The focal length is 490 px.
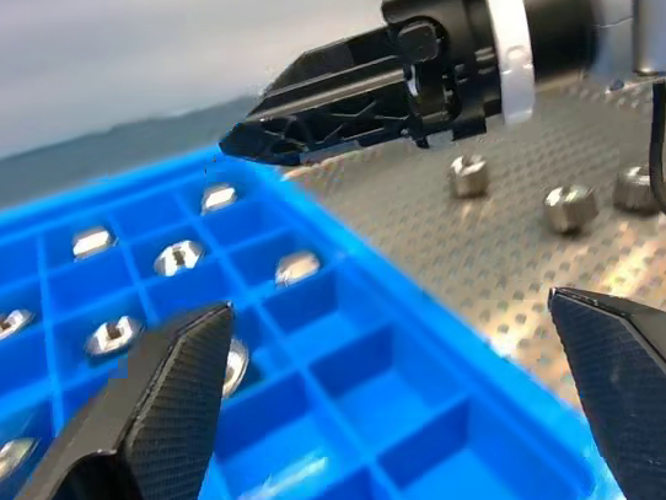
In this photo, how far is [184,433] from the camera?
0.078 metres

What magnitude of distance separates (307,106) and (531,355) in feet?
0.613

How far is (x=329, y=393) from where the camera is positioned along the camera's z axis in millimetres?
252

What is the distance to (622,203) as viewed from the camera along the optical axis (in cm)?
38.0

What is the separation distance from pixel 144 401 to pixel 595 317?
77 millimetres

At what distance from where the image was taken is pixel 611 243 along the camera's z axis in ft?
1.120

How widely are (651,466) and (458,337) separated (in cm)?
14.1

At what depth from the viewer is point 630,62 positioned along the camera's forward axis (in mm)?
163

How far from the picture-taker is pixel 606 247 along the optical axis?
1.110 feet

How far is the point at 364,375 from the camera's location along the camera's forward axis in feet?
0.845

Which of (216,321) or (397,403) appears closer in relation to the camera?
(216,321)

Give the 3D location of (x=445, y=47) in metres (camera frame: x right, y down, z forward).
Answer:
(0.038, -0.069, 0.162)

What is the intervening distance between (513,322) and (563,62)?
16.8cm

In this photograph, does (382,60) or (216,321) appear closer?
(216,321)

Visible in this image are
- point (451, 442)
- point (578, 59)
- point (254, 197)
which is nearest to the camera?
point (578, 59)

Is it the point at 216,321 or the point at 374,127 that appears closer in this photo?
the point at 216,321

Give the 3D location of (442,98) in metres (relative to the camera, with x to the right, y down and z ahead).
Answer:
(0.039, -0.053, 0.169)

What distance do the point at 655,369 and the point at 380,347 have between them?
0.189m

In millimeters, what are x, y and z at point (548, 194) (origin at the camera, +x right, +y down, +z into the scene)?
(169, -43, 375)

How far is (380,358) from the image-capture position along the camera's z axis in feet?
0.845

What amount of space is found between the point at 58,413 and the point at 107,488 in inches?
7.87

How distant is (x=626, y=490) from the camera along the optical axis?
0.078 meters

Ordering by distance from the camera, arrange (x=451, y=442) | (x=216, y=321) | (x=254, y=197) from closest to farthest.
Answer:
(x=216, y=321), (x=451, y=442), (x=254, y=197)
